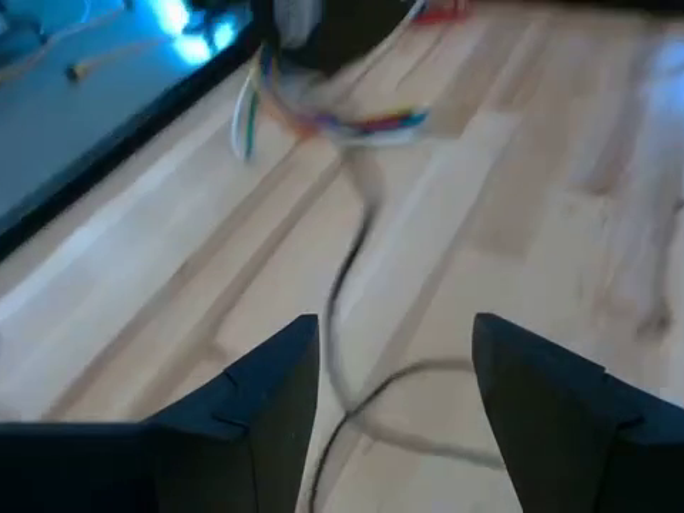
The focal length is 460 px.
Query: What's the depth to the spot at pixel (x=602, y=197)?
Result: 33.4 cm from the camera.
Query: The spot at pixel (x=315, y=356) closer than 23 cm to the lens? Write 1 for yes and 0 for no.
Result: 1
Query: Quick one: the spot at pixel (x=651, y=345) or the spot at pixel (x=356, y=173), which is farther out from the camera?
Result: Probably the spot at pixel (x=356, y=173).
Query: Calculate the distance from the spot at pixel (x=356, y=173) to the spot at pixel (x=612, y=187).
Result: 19.4 cm
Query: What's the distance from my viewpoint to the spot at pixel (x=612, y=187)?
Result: Maybe 34.0 cm.
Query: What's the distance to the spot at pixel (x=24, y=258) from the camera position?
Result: The camera is 36.3 cm from the spot at pixel (x=24, y=258).
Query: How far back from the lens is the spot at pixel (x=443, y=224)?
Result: Roughly 33.5 cm.
